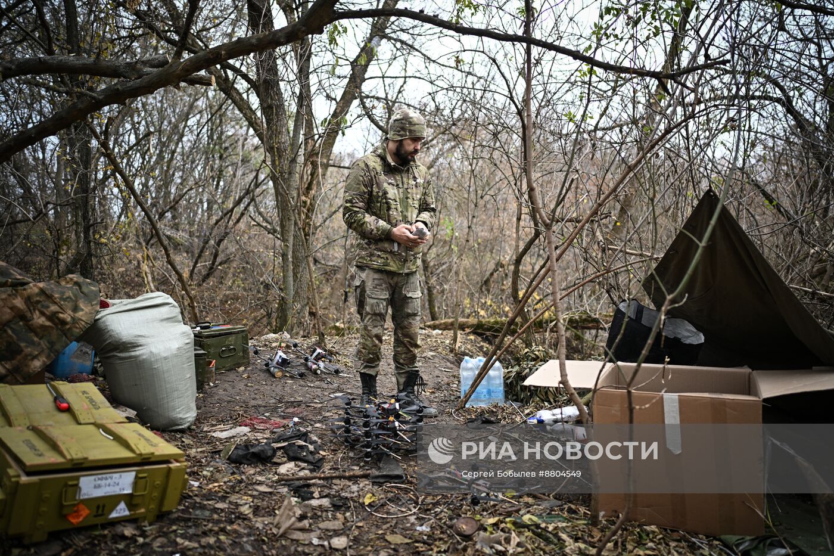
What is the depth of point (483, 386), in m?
4.40
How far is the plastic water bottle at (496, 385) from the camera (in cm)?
442.2
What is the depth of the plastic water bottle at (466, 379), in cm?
452.3
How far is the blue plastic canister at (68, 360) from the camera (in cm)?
391.4
